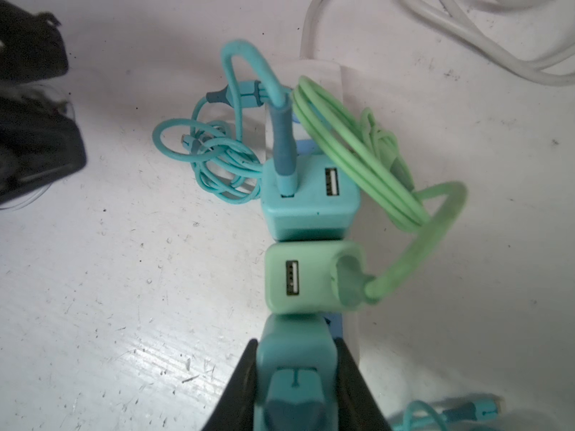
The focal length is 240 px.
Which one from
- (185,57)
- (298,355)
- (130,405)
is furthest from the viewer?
(185,57)

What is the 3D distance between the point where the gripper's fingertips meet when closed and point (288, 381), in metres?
0.024

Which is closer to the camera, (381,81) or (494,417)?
(494,417)

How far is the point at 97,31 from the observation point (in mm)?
210

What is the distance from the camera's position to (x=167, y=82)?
197mm

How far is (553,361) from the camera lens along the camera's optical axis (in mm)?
145

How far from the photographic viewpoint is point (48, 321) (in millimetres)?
176

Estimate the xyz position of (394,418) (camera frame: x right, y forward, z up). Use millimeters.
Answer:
(66, 149, -117)

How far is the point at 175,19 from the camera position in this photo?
0.206 meters

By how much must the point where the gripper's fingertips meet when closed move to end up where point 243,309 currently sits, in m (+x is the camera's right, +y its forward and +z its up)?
(-0.032, 0.071, -0.010)

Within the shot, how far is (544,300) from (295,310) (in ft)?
0.574

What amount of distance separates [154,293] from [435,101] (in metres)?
0.242

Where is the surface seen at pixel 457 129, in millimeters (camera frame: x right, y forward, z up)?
(125, 171, 59)

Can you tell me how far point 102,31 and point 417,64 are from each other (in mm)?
263

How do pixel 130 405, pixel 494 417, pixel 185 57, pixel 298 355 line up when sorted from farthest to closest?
pixel 185 57
pixel 130 405
pixel 494 417
pixel 298 355

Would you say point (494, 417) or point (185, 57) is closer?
point (494, 417)

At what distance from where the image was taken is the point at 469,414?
14.0 cm

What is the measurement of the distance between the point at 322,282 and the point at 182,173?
0.141 meters

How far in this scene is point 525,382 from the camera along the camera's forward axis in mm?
145

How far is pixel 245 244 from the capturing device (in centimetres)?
17.2

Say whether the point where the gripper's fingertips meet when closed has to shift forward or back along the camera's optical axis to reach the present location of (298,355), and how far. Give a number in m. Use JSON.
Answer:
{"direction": "back", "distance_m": 0.020}

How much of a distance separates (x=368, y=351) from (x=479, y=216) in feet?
0.376

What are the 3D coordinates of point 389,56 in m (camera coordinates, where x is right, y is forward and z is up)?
(0.080, 0.184, 0.116)

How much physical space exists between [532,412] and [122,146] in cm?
32.4

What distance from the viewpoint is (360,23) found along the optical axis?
190 mm

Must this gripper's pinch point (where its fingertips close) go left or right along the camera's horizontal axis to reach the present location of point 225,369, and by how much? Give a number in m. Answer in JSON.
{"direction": "left", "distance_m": 0.043}
